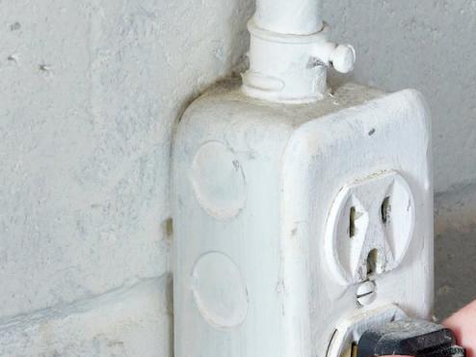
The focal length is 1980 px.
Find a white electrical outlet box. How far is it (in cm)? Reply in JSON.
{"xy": [294, 266], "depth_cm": 56.5}
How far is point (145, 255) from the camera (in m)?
0.601
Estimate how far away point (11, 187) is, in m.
0.561
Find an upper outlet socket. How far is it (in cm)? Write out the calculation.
Position in the image: (369, 228)
Edges: (341, 283), (398, 173)
Span in the image = sqrt((398 - 341)^2 + (283 - 173)^2) = 124 px
True span: about 3.6 cm
Depth = focal length * true span / span in the image = 1980 * 3.6 / 124 = 57.5 cm
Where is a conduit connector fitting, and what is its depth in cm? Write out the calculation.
Position in the image: (292, 64)
Edges: (250, 67), (356, 60)
Span in the image = sqrt((356 - 250)^2 + (67 - 60)^2) = 106 px
True span: about 3.1 cm
Depth = focal length * true span / span in the image = 1980 * 3.1 / 106 = 57.9 cm
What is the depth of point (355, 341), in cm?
59.2
